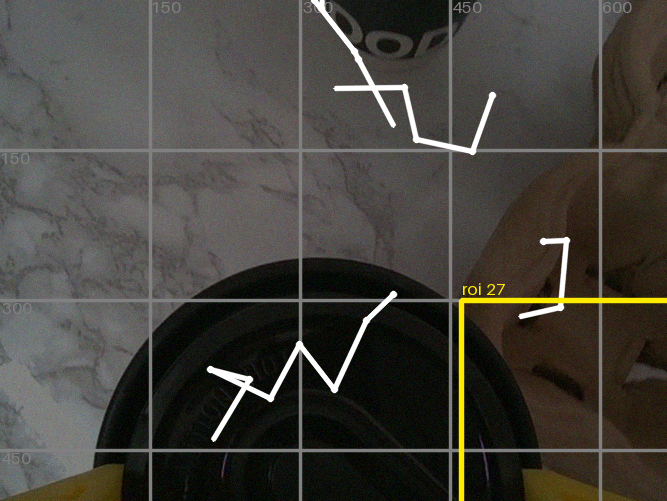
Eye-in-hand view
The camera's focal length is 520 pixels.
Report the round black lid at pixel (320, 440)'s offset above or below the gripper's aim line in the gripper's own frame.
Estimate: 14 mm up.
